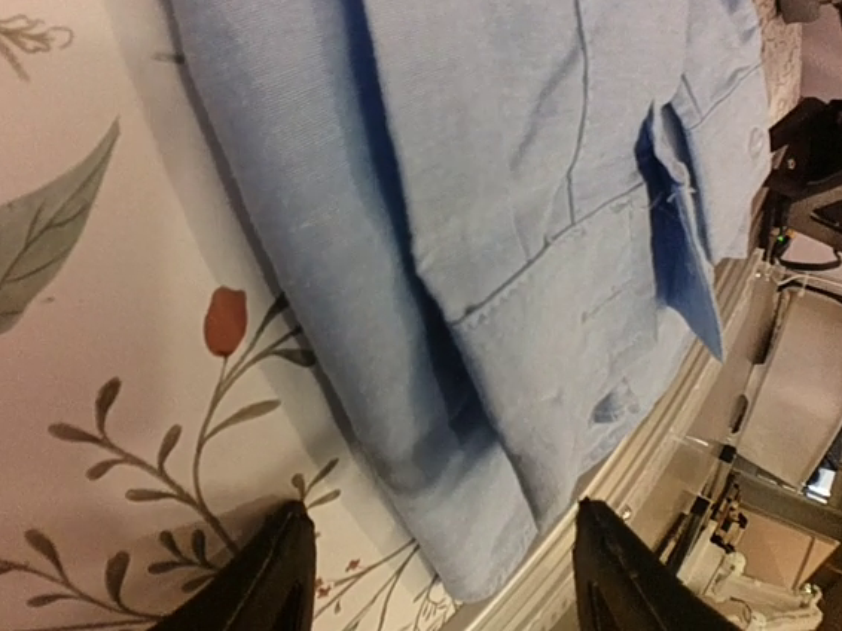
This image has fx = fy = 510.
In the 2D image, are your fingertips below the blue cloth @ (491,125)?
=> Yep
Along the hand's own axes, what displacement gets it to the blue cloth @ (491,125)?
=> 0.8 centimeters right, 7.3 centimeters up, 2.1 centimeters forward
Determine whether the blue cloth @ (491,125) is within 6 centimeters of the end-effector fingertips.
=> Nope
